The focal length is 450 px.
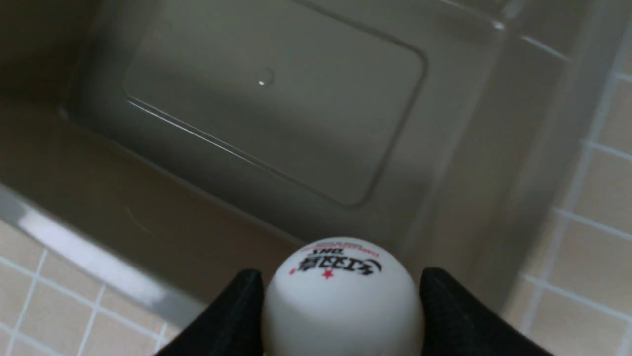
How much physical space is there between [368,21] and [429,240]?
0.132 meters

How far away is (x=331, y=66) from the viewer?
26.7cm

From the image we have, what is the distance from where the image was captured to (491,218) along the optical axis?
17.4 centimetres

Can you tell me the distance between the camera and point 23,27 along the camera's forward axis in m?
0.256

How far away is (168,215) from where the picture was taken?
0.238 m

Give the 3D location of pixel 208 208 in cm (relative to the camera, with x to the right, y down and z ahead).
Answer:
(-6.9, 1.4, 26.5)

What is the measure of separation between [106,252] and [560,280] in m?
0.221

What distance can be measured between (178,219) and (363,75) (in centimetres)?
13.2

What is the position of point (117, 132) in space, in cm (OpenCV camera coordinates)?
(-13.4, -3.4, 28.9)

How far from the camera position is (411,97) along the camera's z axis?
257mm

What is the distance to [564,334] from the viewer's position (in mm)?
235

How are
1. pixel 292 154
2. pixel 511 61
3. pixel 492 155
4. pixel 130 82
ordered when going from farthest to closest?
1. pixel 130 82
2. pixel 292 154
3. pixel 511 61
4. pixel 492 155

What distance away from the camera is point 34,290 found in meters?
0.292

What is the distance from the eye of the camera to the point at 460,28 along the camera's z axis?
25.5 centimetres

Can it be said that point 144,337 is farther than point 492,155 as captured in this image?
Yes

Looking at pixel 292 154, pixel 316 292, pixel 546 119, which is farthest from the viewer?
pixel 292 154

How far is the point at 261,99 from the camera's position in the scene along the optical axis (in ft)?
0.896

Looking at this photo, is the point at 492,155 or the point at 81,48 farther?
the point at 81,48

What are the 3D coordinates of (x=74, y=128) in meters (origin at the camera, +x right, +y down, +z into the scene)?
(-0.163, -0.037, 0.292)

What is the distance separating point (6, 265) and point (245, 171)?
17.6cm

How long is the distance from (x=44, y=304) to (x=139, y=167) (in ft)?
0.363

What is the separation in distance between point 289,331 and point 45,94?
27.0 centimetres
